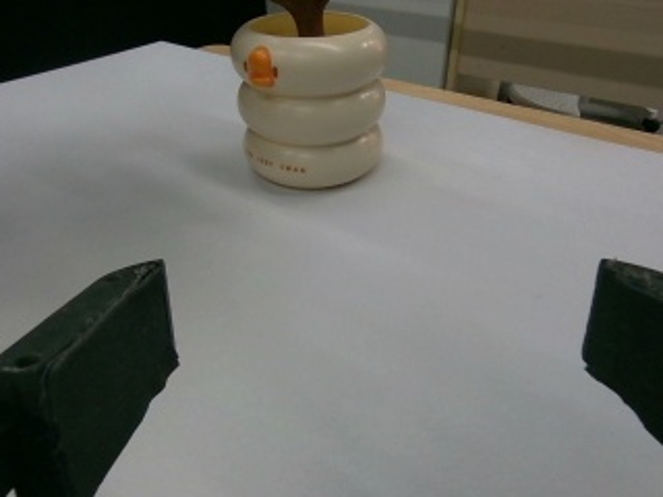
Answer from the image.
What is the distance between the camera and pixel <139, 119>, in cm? 42.6
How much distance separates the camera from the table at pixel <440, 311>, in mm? 226
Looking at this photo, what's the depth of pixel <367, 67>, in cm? 27.7
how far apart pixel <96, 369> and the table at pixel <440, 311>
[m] 0.183
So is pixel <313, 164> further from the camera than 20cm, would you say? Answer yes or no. Yes
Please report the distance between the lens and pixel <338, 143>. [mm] 300
